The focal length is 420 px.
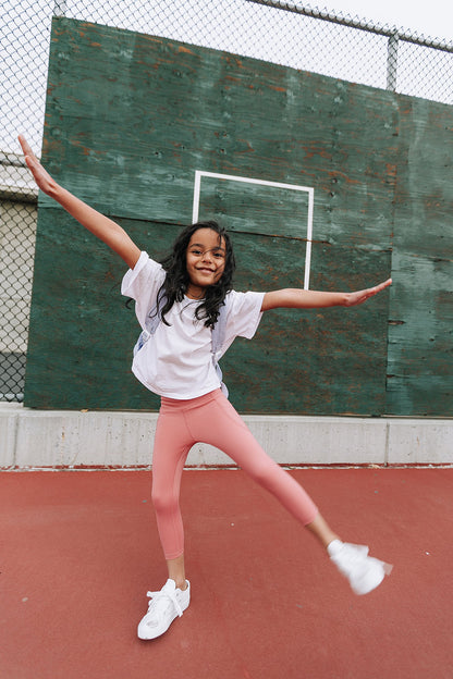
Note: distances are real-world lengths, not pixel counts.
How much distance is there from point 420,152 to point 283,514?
4082mm

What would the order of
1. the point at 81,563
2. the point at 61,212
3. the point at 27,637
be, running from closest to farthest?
the point at 27,637 → the point at 81,563 → the point at 61,212

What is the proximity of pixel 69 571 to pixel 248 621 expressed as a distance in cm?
94

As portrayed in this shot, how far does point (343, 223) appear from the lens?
435 centimetres

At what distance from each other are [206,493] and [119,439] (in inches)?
38.4

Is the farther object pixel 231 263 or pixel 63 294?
pixel 63 294

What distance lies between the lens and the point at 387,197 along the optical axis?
4492 millimetres

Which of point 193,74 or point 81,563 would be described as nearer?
point 81,563

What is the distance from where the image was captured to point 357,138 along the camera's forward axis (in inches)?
173

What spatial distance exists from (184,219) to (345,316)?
1.91 m

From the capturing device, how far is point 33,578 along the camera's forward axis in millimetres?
2021

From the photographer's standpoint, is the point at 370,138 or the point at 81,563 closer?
the point at 81,563

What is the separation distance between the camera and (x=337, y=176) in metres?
4.34

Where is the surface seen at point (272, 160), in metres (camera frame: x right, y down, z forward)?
(0.46, -1.80, 4.18)

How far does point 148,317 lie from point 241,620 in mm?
1365

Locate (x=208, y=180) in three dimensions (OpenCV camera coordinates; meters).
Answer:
(-0.17, -1.54, 4.03)

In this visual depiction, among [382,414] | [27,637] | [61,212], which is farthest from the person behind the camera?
[382,414]

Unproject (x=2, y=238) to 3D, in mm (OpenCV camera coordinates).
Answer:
(-5698, -2565, 10602)

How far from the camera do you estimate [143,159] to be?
3.91 meters

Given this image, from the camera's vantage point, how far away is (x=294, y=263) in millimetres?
4203

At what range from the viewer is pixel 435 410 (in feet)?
15.0

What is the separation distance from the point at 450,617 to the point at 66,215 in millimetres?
3884

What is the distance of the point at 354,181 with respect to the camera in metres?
4.39
